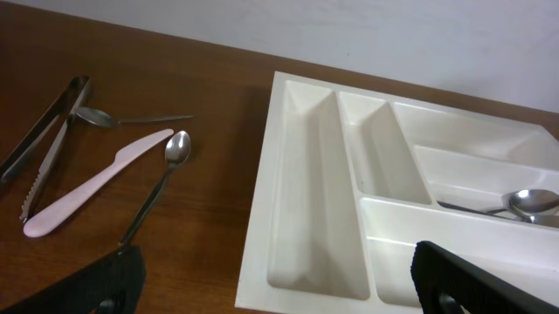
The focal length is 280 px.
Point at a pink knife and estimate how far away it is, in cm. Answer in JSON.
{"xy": [53, 215], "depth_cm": 23.4}
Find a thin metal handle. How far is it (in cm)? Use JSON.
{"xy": [142, 213], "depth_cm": 25.8}
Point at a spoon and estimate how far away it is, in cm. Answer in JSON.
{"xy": [177, 149], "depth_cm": 30.7}
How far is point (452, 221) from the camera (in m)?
0.267
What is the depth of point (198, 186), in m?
0.295
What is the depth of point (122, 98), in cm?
38.2
